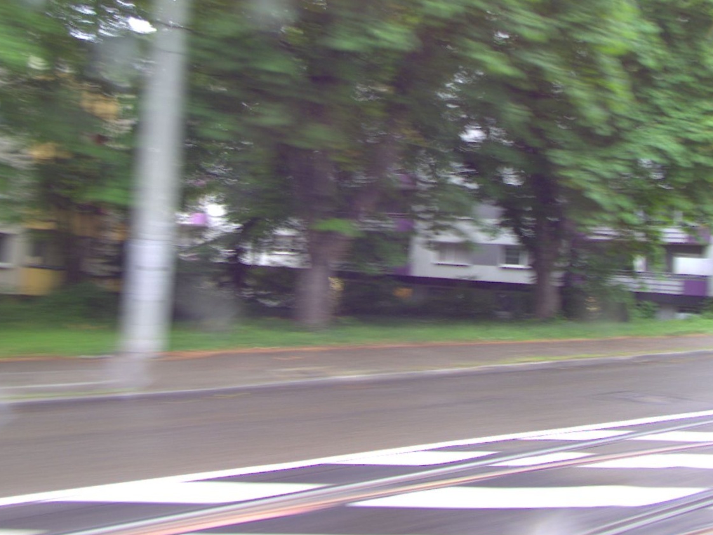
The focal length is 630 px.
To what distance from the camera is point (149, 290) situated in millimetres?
10603

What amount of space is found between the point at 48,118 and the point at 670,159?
52.9ft

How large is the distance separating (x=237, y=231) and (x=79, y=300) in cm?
1246

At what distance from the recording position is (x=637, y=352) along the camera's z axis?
50.5 feet

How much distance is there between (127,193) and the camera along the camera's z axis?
1151cm

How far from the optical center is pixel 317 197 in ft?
44.4

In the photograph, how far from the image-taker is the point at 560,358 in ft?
44.3

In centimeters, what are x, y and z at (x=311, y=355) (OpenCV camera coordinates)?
(-84, 153, 1125)

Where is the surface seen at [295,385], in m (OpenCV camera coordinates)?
(-0.93, 1.69, 9.24)

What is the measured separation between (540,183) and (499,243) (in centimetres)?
1726

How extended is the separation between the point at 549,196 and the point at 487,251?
16.6m

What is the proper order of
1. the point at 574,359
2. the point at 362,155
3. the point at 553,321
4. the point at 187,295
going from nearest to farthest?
the point at 574,359
the point at 362,155
the point at 187,295
the point at 553,321

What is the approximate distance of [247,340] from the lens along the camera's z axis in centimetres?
1230

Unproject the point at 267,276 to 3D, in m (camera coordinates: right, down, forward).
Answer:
(-5.08, 0.47, 35.02)

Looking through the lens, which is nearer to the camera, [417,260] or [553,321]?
[553,321]

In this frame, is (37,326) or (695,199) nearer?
(37,326)

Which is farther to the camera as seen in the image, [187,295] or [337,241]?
[187,295]

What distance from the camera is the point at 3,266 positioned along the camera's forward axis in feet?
83.8

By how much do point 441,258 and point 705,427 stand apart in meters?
33.2

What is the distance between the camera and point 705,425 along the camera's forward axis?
6.97m

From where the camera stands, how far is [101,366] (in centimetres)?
926

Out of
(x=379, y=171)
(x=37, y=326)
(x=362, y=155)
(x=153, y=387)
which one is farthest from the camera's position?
(x=362, y=155)

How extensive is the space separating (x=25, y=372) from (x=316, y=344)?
5580mm
